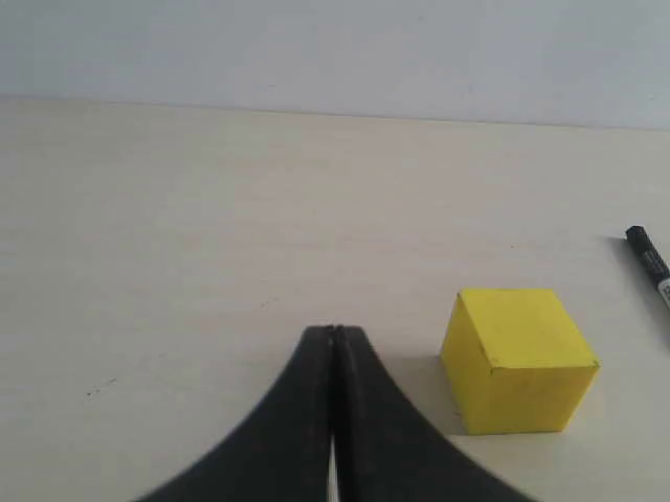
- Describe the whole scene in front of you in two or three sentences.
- A pale, wood-toned surface fills most of the view, with a plain light grey area behind it. A yellow block sits on the right side, and a dark, slender object with a lighter section is partly visible at the right edge. A dark, pointed shape that looks like part of my gripper comes up from the bottom.
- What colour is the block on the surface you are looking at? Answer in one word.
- Yellow
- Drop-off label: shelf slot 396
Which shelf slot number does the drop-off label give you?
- Slot 396
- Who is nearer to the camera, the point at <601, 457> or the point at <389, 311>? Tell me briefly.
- The point at <601, 457> is closer.
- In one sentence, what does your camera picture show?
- It shows a mostly bare, light-coloured surface with a block and a slender dark object on the right, and a dark pointed gripper part at the bottom.
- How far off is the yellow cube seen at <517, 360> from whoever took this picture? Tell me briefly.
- About 26.9 cm.
